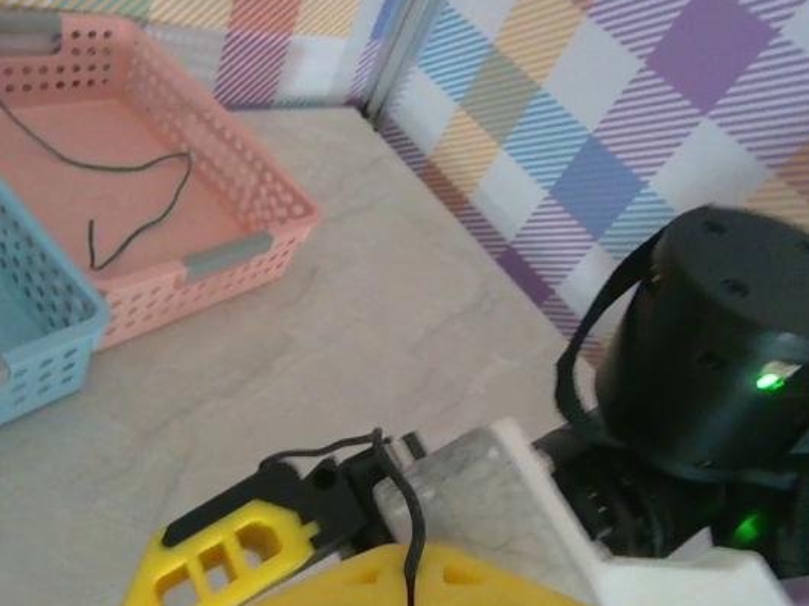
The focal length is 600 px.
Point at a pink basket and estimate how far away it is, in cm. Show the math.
Position in the image: (84, 78)
Endpoints: (29, 12), (224, 298)
Size in pixels = √((224 - 29)² + (298 - 12)²) = 346 px
Actual size ≈ 29.7 cm
Distance from the camera = focal length × actual size / size in pixels = 600 × 29.7 / 346 = 51.5 cm
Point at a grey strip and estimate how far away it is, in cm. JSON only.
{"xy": [217, 258], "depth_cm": 42.0}
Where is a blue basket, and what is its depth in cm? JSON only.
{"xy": [16, 319], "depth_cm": 41.0}
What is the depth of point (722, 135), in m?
0.593
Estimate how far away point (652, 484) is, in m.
0.185
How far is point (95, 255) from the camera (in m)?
0.475
